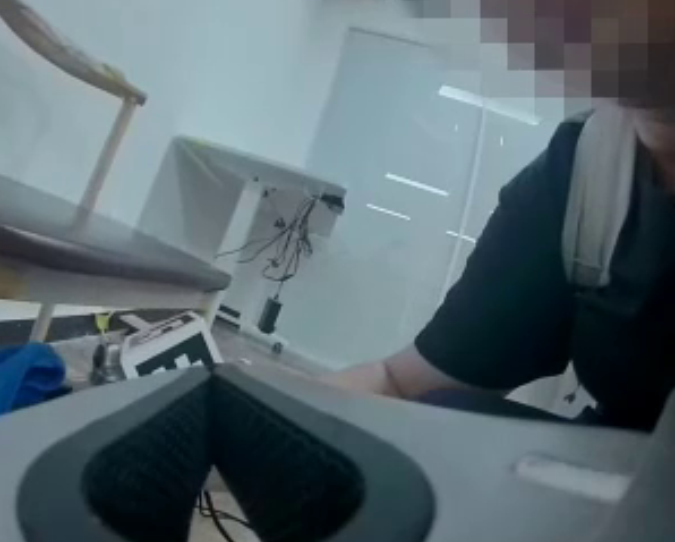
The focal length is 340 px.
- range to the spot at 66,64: 38 centimetres
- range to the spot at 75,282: 21 centimetres
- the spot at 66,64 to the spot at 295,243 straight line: 181 centimetres
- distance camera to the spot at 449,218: 226 centimetres
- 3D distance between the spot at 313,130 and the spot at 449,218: 104 centimetres
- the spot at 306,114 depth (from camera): 222 centimetres
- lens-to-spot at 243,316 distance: 215 centimetres
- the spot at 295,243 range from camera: 217 centimetres
